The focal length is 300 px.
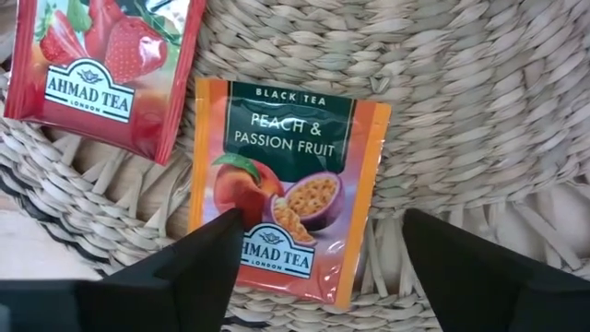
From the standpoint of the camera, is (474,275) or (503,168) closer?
(474,275)

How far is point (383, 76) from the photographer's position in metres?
0.10

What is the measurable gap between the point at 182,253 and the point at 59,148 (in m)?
0.09

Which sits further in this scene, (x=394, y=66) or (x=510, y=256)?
(x=394, y=66)

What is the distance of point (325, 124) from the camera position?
0.317ft

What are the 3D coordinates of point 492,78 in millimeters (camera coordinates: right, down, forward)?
(65, -29, 98)

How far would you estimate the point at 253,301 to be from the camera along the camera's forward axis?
0.394ft

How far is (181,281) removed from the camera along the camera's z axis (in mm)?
62

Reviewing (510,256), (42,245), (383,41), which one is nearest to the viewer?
(510,256)

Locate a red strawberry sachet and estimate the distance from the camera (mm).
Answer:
(101, 64), 99 mm

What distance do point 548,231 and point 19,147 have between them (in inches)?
8.03

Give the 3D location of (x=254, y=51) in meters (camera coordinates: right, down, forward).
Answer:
(-0.014, -0.040, 0.102)

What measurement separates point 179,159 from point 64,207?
5.7 cm

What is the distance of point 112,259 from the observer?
126 millimetres

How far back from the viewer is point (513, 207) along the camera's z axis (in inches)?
4.12

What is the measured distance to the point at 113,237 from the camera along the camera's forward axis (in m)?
0.12

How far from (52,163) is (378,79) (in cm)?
13.0

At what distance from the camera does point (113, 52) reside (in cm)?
9.8
